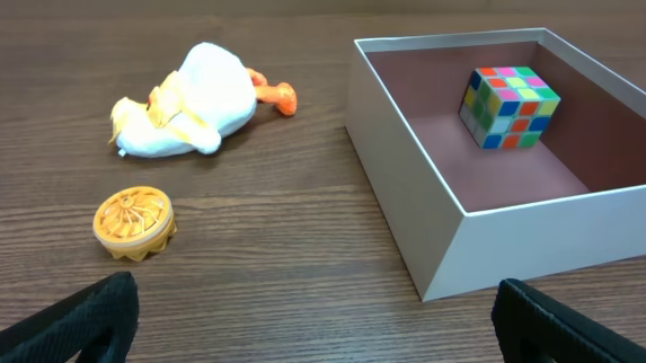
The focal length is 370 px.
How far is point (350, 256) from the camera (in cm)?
26.2
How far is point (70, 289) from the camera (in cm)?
23.6
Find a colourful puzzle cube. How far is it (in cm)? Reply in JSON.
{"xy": [511, 102], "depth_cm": 31.6}
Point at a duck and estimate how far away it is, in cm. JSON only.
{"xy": [197, 108], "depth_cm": 30.2}
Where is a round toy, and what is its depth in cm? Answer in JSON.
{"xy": [134, 227], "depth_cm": 24.4}
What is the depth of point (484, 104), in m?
0.339
